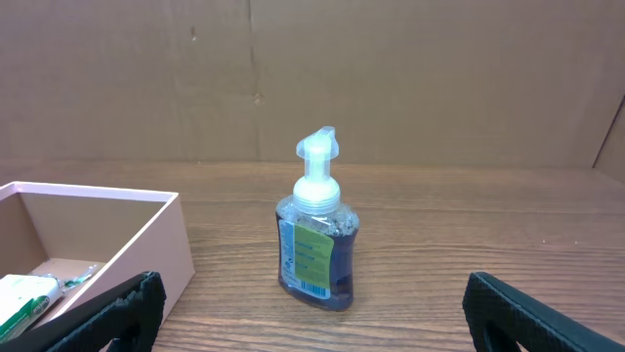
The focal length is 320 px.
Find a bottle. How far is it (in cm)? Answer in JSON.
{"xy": [317, 221], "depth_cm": 27.6}
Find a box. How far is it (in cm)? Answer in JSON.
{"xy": [72, 226], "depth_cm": 34.6}
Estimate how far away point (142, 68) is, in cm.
56.5
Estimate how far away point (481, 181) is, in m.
0.570
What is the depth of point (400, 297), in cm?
32.7
